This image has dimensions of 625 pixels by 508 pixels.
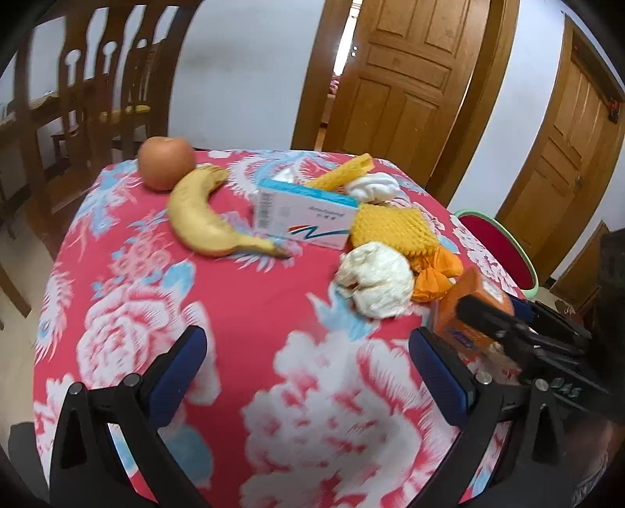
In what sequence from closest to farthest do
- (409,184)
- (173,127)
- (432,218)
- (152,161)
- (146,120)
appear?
(152,161) < (432,218) < (409,184) < (146,120) < (173,127)

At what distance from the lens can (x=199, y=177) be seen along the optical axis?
21.7 cm

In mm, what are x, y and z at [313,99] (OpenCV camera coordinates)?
(17, -819, 1043)

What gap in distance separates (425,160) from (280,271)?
1.493m

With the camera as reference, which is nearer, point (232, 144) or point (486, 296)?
point (486, 296)

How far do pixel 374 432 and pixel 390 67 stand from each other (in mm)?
1666

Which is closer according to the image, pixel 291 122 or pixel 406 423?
pixel 406 423

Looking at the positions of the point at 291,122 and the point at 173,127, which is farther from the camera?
the point at 173,127

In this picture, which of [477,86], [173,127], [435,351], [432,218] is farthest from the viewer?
[173,127]

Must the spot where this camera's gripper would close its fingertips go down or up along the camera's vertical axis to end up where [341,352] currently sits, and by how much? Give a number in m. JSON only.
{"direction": "down", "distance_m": 0.029}

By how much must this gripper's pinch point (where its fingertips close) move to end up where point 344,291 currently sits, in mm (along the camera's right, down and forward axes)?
(28, -8, 59)

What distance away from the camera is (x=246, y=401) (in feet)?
0.387

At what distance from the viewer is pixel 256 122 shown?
118.9 cm

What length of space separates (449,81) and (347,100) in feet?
2.292

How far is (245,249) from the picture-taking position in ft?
0.635

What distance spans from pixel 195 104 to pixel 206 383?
5.231 feet

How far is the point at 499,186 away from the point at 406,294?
1.461 meters

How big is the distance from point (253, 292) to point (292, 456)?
117 mm

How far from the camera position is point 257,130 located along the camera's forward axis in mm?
1224

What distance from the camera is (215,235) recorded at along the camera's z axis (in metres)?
0.176

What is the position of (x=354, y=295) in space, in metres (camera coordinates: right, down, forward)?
(0.033, 0.027, 0.173)

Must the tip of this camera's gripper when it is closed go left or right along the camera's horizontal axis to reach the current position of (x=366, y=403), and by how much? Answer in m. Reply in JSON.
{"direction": "right", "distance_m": 0.036}

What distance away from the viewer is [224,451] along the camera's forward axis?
0.093 metres

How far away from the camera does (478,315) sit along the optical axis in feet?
0.383

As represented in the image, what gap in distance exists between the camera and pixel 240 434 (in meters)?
0.102

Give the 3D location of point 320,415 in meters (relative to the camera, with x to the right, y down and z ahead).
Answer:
(0.006, 0.093, 0.121)

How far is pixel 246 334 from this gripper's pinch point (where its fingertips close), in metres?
0.049
